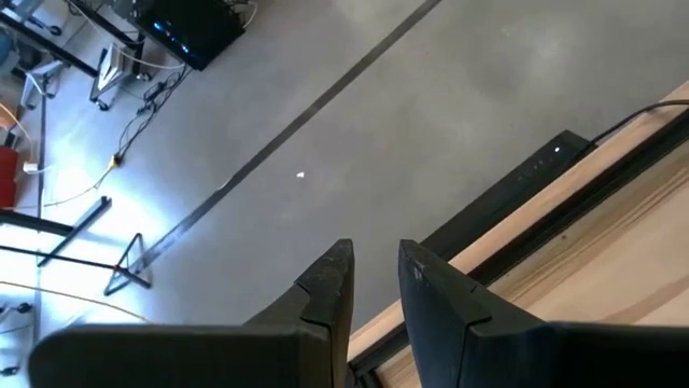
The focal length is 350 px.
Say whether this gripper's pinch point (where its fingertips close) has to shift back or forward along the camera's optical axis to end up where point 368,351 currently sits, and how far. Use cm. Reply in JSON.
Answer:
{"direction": "forward", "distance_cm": 28.1}

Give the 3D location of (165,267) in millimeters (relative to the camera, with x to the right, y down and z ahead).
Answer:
(-1036, 404, 1978)

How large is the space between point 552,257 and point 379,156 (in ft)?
4.04

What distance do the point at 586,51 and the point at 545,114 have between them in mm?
294

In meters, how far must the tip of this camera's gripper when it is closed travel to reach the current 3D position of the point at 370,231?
1.34

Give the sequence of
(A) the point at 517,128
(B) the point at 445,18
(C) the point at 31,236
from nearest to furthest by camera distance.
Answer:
(A) the point at 517,128 < (B) the point at 445,18 < (C) the point at 31,236

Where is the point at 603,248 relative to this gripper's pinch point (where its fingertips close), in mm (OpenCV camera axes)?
(240, 31, 227)

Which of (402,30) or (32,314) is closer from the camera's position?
(402,30)

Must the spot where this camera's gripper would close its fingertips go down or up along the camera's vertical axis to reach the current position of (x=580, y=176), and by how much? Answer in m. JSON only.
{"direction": "up", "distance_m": 0.041}

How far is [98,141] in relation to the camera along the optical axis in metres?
2.96

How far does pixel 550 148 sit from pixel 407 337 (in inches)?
22.56

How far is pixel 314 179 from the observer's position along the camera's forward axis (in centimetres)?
168.8

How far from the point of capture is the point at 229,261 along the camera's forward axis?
175.7cm

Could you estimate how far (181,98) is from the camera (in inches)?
101.67

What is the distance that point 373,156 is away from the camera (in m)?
1.58

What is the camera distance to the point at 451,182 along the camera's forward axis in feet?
4.46

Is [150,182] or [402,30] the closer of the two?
[402,30]

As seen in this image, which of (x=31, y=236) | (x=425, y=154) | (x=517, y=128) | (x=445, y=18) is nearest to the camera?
(x=517, y=128)

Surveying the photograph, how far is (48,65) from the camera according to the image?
395.4cm

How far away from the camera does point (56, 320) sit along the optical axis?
2295mm

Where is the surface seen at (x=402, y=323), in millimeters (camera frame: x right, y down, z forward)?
(61, 140, 385)

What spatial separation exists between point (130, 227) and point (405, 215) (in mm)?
1885

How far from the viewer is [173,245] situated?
2008 mm

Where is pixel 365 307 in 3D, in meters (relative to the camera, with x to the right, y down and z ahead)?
(0.071, 0.426, 1.340)

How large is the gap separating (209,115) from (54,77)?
323.2cm

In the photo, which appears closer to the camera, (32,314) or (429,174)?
(429,174)

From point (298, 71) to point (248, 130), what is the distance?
46.0 centimetres
